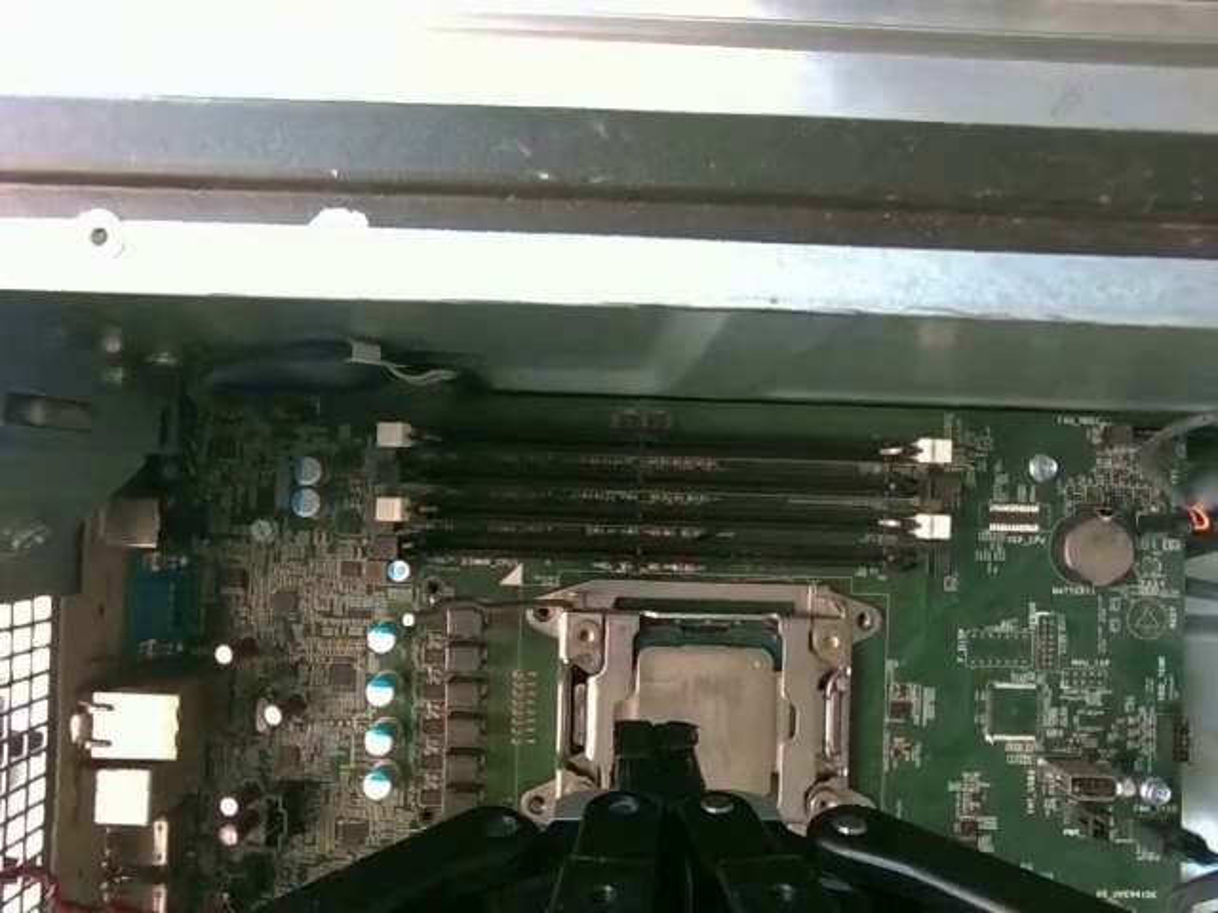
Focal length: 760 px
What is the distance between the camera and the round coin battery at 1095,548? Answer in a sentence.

The camera is separated from the round coin battery at 1095,548 by 0.216 meters.

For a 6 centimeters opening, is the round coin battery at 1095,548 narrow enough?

Yes.

